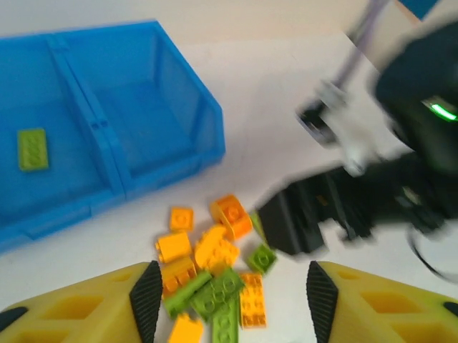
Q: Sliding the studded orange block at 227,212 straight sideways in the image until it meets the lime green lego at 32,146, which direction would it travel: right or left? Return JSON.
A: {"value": "left"}
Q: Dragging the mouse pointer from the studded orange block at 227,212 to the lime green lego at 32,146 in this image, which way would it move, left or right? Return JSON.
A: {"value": "left"}
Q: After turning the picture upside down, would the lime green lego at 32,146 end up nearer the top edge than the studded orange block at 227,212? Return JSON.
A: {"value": "no"}
